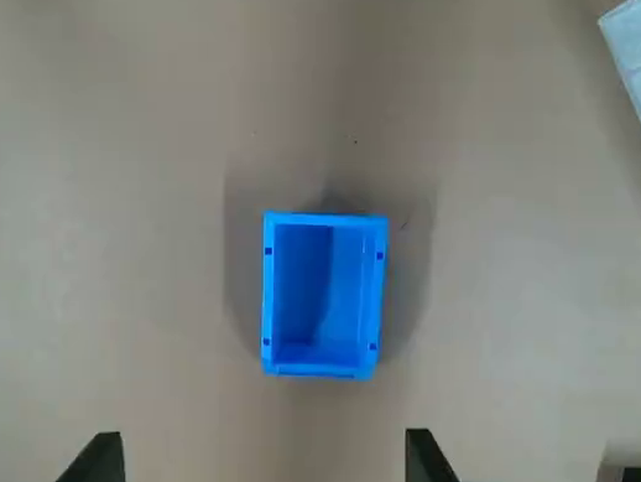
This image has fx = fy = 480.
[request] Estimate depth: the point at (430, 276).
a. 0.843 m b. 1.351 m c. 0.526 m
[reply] c
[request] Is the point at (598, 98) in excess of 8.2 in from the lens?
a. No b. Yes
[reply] b
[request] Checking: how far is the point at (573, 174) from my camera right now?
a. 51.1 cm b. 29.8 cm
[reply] a
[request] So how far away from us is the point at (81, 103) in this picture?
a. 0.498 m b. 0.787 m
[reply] a
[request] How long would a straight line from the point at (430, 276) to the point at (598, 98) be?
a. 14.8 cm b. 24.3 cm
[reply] b
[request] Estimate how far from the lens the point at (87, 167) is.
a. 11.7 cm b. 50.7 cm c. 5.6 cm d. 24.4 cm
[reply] b
